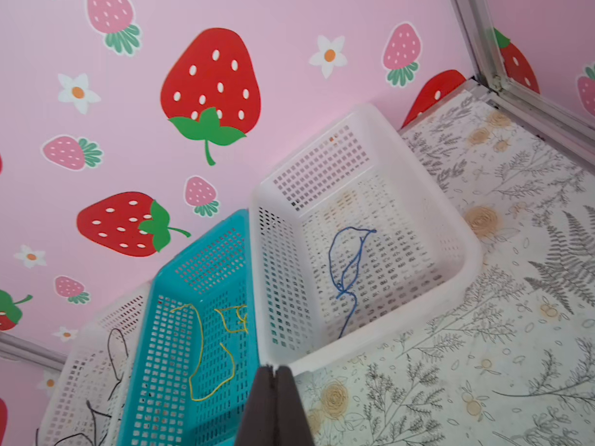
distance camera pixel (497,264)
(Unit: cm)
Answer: about 39.8 cm
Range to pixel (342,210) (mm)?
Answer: about 583 mm
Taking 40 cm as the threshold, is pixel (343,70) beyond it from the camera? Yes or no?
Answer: yes
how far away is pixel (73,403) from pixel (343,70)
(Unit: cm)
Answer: about 81.0 cm
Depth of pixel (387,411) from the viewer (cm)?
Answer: about 38.8 cm
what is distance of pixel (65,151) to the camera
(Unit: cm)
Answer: about 54.9 cm
